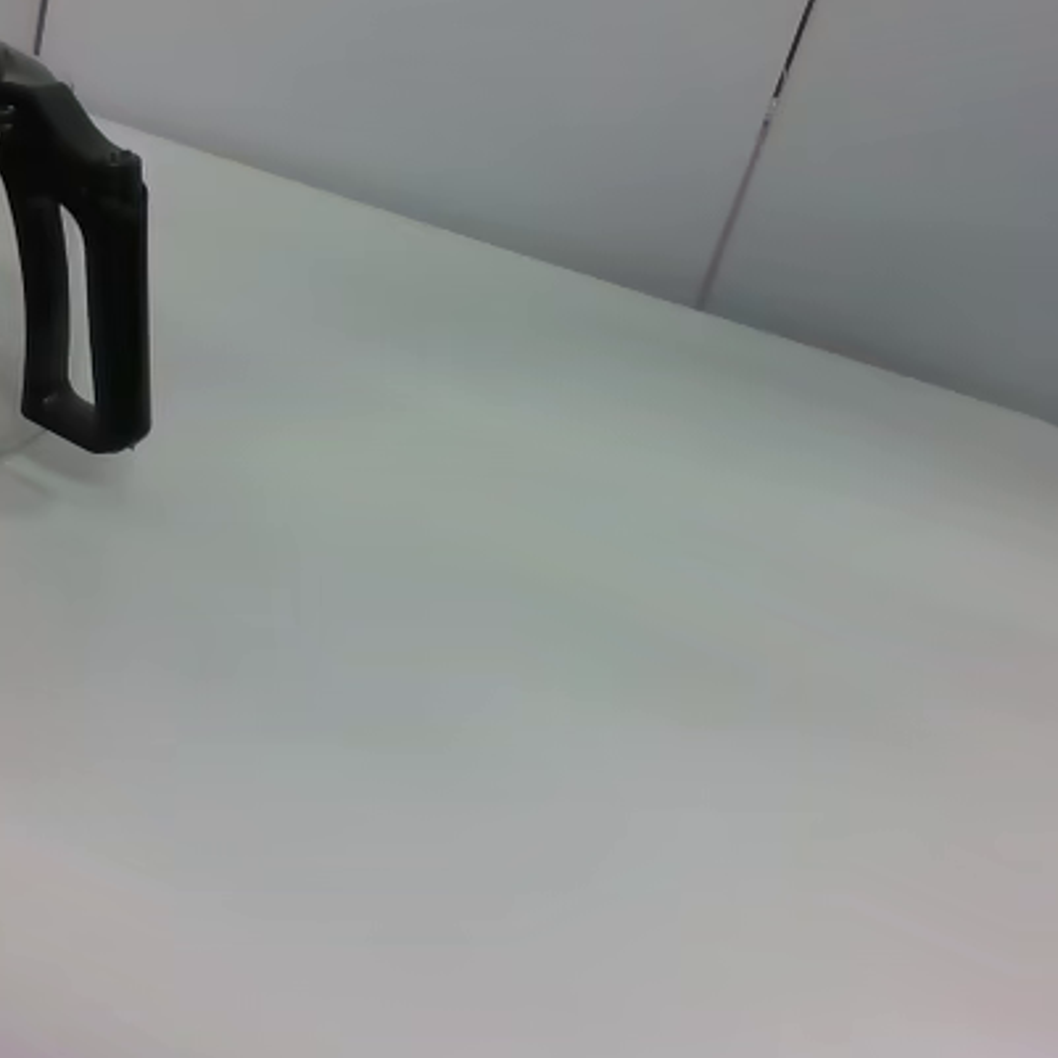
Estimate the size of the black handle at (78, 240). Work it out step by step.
Real span ≈ 10.9 cm
Edge pixels: (63, 85), (99, 452)
Apparent span = √((99 − 63)² + (452 − 85)²) = 369 px
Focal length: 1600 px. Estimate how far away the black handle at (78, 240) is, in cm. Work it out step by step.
Depth = focal length × real span ÷ apparent span = 1600 × 10.9 ÷ 369 = 47.3 cm
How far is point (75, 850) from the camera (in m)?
0.36
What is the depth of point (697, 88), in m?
0.82
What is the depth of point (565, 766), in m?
0.44
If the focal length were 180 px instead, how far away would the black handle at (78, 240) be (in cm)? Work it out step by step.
Depth = focal length × real span ÷ apparent span = 180 × 10.9 ÷ 369 = 5.3 cm
